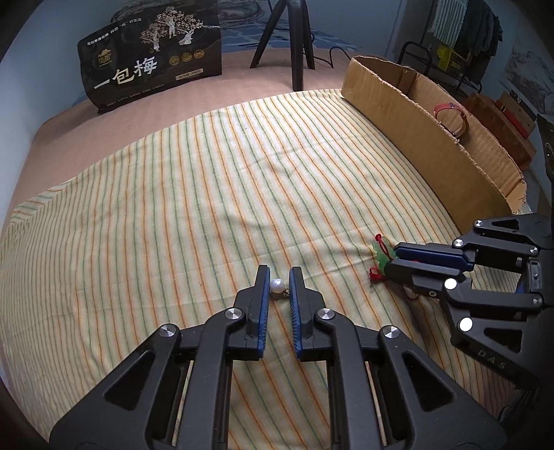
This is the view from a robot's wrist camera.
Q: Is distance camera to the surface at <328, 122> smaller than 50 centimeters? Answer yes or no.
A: Yes
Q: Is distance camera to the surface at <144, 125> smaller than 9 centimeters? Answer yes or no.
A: No
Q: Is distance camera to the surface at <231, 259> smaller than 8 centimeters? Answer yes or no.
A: No
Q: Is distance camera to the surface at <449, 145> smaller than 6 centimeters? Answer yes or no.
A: No
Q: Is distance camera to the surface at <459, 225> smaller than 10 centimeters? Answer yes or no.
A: No
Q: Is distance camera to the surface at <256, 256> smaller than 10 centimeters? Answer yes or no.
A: No
